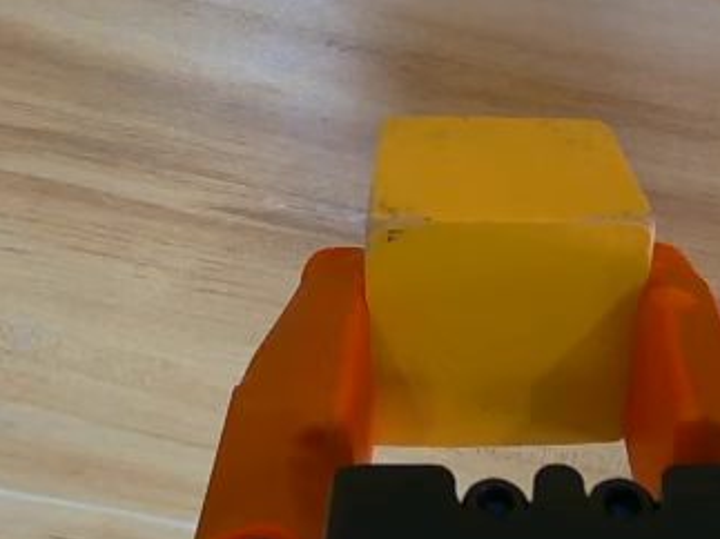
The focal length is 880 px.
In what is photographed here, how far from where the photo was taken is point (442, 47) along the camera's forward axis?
168 millimetres

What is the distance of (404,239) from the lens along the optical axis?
4.73 inches

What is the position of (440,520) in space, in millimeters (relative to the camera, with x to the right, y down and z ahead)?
(7, 22, 78)

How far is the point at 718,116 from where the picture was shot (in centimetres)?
16.9

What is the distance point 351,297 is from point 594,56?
0.08m

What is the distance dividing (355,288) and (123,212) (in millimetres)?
84

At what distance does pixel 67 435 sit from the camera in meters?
0.23

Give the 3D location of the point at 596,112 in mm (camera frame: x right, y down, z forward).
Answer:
(48, -32, 172)

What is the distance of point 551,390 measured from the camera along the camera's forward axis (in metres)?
0.13

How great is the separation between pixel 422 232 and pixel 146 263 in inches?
3.86

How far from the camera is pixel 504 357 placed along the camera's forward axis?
12.8 centimetres

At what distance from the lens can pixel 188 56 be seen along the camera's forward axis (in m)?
0.17

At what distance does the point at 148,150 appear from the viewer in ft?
0.61

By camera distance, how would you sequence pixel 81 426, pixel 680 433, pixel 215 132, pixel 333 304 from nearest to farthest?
pixel 680 433, pixel 333 304, pixel 215 132, pixel 81 426

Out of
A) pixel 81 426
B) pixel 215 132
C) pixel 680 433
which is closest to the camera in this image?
pixel 680 433

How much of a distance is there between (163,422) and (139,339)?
2.5 centimetres

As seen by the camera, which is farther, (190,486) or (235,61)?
(190,486)

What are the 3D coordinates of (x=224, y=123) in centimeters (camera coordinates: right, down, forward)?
(-2.7, -3.0, 18.1)

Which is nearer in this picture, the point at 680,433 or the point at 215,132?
the point at 680,433

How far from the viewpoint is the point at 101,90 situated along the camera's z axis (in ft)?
0.59

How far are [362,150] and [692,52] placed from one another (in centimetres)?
6.9

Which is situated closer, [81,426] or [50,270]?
[50,270]

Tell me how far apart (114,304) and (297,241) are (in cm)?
4.6
